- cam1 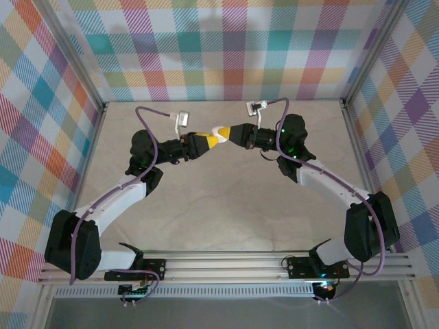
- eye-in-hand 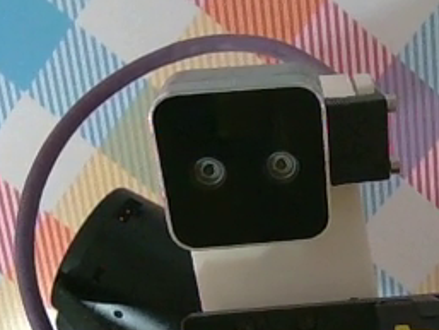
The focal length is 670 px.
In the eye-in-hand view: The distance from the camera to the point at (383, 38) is 26 inches.
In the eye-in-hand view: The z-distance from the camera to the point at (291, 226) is 7 inches.
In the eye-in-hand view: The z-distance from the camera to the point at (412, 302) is 7 inches.
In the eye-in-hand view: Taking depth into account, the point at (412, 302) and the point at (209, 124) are 3 inches apart.
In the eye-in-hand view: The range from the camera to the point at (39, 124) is 28 inches.
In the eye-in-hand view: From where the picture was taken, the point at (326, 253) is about 7 inches away.
